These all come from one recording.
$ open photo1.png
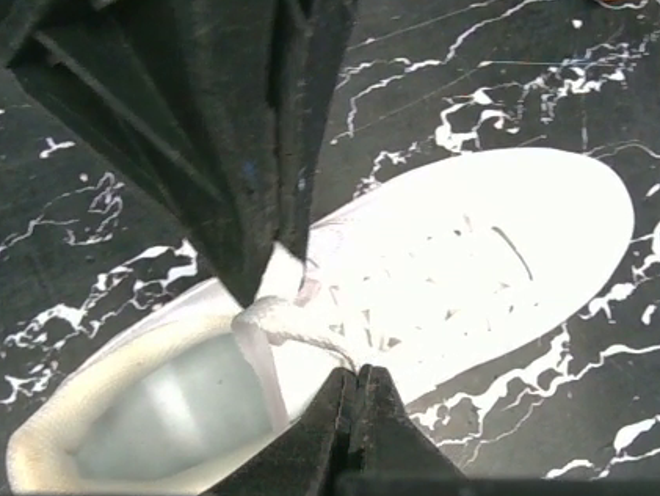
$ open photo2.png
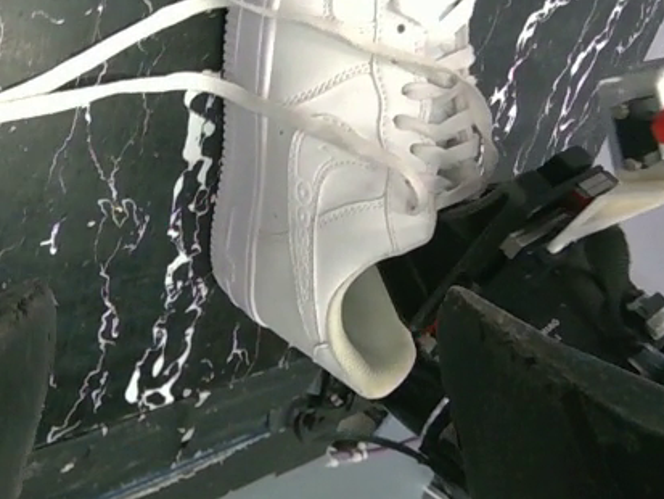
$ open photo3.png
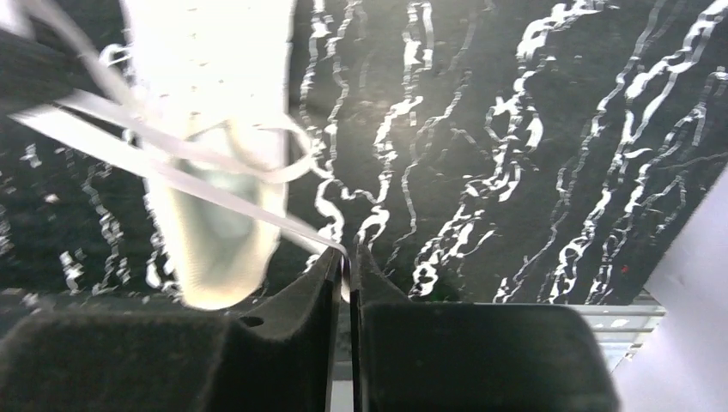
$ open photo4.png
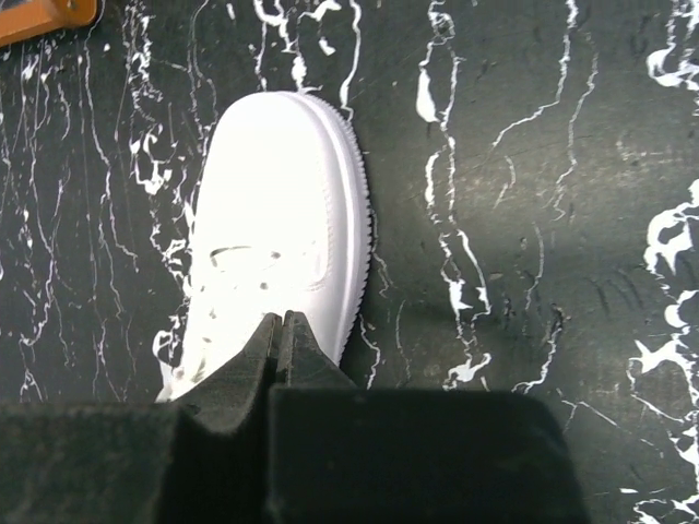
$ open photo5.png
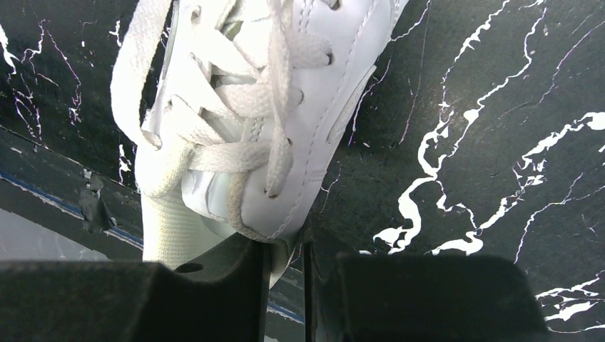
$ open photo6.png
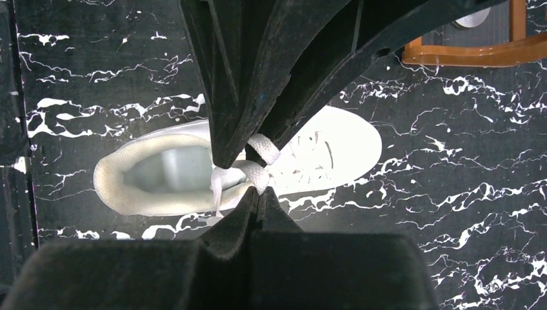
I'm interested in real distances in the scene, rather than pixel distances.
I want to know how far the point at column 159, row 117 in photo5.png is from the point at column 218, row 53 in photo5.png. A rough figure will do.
1 inch
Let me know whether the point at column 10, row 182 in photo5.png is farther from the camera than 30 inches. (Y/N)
N
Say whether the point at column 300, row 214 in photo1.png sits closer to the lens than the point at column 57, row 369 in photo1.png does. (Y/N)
Y
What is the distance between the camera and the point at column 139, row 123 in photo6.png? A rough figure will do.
12 inches
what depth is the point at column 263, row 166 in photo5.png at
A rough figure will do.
4 inches
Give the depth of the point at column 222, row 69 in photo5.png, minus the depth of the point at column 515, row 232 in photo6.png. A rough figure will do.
-13 inches
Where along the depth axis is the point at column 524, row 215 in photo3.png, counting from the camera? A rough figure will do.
14 inches
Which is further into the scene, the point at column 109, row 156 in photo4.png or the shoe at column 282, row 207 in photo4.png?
The point at column 109, row 156 in photo4.png
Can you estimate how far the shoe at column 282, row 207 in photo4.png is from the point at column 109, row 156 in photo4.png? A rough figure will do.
7 inches
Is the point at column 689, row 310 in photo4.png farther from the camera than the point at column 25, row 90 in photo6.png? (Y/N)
N
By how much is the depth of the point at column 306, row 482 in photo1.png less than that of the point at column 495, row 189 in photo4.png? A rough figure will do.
6 inches
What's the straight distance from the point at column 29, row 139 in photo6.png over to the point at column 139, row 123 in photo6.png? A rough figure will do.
4 inches
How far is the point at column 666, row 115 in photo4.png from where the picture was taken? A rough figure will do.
8 inches
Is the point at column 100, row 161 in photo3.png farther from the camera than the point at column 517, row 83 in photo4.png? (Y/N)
Y
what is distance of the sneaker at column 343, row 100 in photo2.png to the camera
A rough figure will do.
12 inches
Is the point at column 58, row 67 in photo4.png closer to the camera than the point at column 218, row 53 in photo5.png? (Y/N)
N
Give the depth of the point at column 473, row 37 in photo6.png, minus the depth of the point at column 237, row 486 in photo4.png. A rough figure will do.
13 inches
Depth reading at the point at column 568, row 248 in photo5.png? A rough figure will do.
7 inches
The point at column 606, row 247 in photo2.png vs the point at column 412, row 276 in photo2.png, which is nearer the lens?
The point at column 606, row 247 in photo2.png
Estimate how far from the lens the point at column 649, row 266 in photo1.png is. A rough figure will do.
14 inches
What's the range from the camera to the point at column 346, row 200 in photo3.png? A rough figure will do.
13 inches
